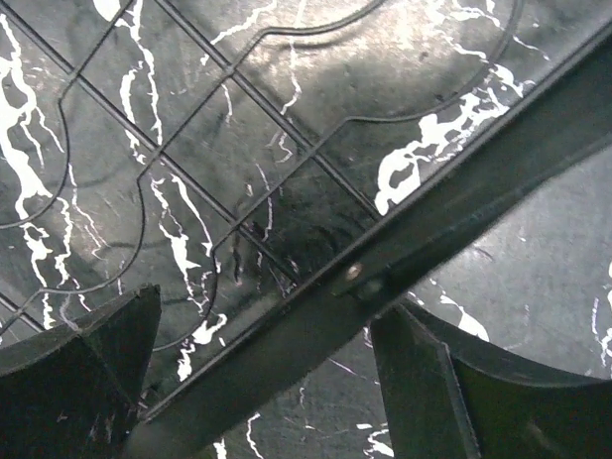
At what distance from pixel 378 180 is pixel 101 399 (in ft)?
0.382

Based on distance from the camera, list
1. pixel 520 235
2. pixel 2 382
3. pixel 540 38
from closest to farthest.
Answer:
pixel 2 382
pixel 540 38
pixel 520 235

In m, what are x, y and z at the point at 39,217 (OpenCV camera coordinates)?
(-0.114, -0.005, 0.177)

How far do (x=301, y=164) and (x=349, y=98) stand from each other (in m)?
0.029

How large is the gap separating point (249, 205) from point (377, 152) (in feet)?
0.174

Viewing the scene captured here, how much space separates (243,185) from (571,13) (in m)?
0.124

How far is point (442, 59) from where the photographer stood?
0.488 ft

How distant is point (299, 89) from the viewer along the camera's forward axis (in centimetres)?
15.5

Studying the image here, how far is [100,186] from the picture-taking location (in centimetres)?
17.1

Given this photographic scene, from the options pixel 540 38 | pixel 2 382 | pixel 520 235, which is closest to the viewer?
pixel 2 382

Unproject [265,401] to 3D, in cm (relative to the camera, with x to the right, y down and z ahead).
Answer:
(-1.8, 7.6, 18.6)

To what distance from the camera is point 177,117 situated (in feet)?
0.525

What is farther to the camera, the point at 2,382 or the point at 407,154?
the point at 407,154

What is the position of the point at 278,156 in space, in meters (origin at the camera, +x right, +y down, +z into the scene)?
(-0.011, -0.028, 0.163)

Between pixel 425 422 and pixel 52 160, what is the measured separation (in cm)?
16.6

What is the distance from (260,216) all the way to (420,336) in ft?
0.311

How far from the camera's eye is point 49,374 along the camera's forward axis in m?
0.069

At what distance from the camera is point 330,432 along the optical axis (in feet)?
0.670

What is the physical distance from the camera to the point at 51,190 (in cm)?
17.3

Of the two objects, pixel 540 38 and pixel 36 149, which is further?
pixel 36 149

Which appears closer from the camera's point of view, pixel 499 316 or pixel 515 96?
pixel 515 96

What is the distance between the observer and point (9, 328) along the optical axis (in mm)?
197

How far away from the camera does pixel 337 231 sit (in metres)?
0.171
